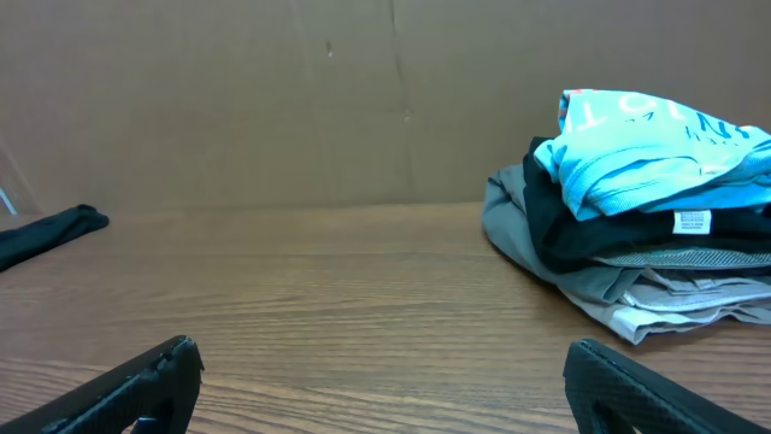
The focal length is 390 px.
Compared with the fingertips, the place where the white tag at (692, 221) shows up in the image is higher.
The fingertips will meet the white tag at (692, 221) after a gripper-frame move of 238mm right, 57mm down and 200mm forward.
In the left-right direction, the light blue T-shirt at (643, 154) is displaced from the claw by 215mm right.
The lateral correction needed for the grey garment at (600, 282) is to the right.
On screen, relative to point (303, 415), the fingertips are higher.
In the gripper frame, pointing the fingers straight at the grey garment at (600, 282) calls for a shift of 182mm right and 116mm down.
